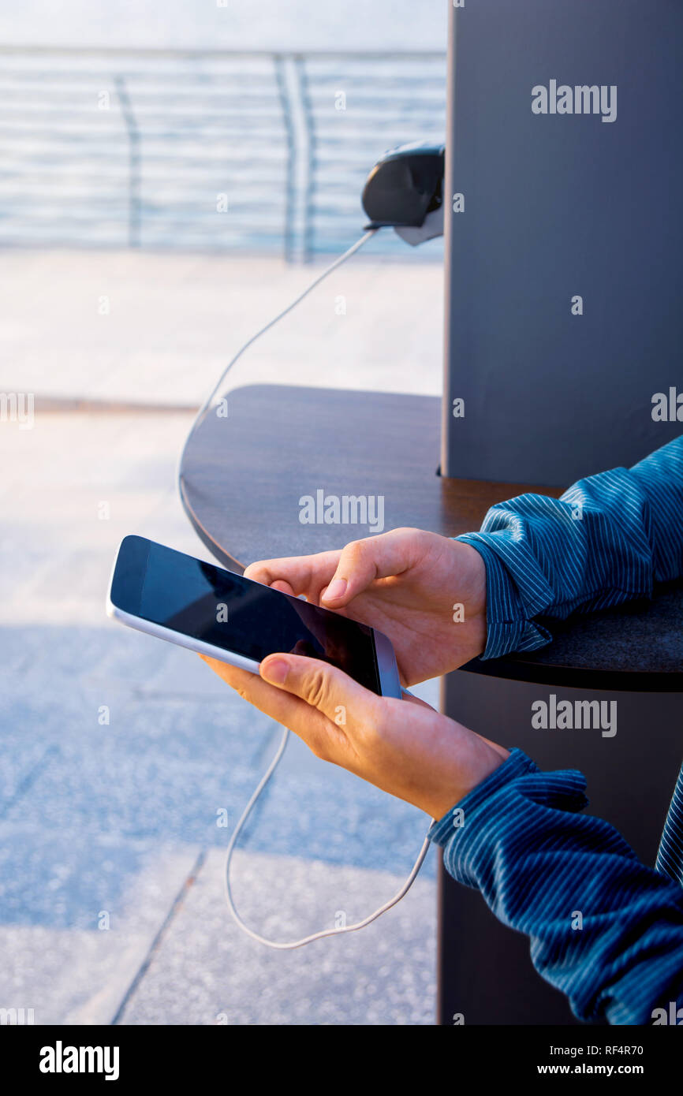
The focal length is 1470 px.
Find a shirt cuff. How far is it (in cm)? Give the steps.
Position in the image: (500, 811)
Endpoints: (444, 851), (576, 769)
Size in the image = sqrt((576 - 444)^2 + (851 - 769)^2) = 155 px
Physical size ≈ 7.0 cm
Depth = focal length * physical size / size in the image = 1470 * 7.0 / 155 = 66.4 cm
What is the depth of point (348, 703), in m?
0.700
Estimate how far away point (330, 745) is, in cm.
72.4
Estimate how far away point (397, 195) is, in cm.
97.5
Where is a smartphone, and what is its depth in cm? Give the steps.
Position in the image: (238, 615)
Endpoints: (113, 575), (396, 668)
Size in the image = sqrt((396 - 113)^2 + (668 - 575)^2) = 298 px
Physical size ≈ 15.1 cm
Depth = focal length * physical size / size in the image = 1470 * 15.1 / 298 = 74.5 cm
